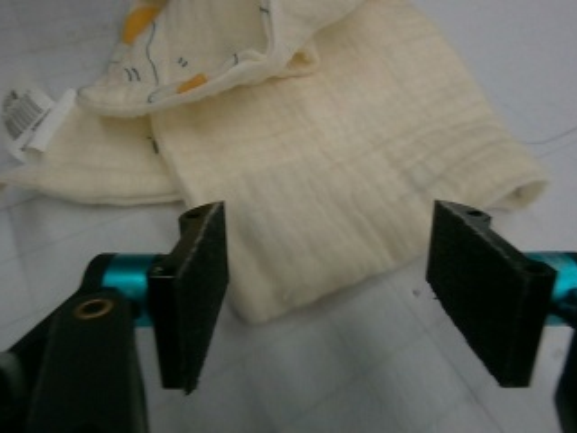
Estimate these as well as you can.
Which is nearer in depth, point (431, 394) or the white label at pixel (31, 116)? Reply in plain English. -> The nearer to the camera, of point (431, 394) and the white label at pixel (31, 116), is point (431, 394).
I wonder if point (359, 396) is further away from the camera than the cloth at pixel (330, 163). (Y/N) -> N.
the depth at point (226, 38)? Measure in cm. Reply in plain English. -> Measured from the camera, point (226, 38) is 13.1 cm away.
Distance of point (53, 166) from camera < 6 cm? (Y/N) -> N.
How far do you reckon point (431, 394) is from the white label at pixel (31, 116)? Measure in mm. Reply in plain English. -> The real-world distance between point (431, 394) and the white label at pixel (31, 116) is approximately 168 mm.
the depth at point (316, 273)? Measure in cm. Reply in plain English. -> Point (316, 273) sits 12.0 cm from the camera.
